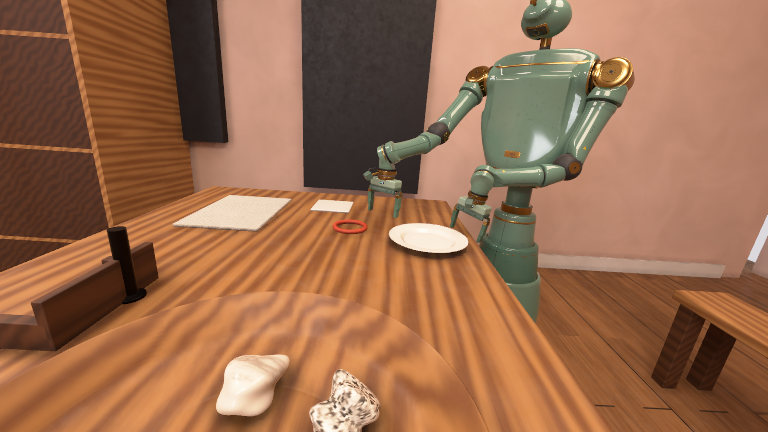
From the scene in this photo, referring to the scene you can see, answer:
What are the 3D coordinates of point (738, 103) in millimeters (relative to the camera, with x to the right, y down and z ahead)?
(2669, -847, 2369)

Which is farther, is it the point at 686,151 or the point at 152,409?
the point at 686,151

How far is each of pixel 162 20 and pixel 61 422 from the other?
2.55 m

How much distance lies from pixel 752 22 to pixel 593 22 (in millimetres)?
1114

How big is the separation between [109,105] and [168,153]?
0.52m

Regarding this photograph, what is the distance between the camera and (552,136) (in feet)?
3.68

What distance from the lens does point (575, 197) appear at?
8.502ft

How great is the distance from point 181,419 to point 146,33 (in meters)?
2.41

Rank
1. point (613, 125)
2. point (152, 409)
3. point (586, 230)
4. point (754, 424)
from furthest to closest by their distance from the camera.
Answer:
point (586, 230) > point (613, 125) > point (754, 424) > point (152, 409)

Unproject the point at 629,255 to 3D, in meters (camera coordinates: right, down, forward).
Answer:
(2.143, 0.345, 2.748)

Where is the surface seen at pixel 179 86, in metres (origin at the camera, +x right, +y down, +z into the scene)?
(-1.467, -0.929, 2.258)

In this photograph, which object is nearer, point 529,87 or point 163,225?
point 163,225

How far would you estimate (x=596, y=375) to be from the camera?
158.0 cm

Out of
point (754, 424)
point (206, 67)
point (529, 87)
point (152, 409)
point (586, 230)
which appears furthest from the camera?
point (586, 230)

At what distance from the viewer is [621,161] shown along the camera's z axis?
2.50 metres

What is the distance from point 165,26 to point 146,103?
0.57 meters

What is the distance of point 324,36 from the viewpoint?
2.16 m

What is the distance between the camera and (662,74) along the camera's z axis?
231.0 centimetres

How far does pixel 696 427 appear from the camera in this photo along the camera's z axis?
133.4 centimetres

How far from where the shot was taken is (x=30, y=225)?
5.886 feet

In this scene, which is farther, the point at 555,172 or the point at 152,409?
the point at 555,172

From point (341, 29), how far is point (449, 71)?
0.81m

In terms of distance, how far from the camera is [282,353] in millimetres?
496
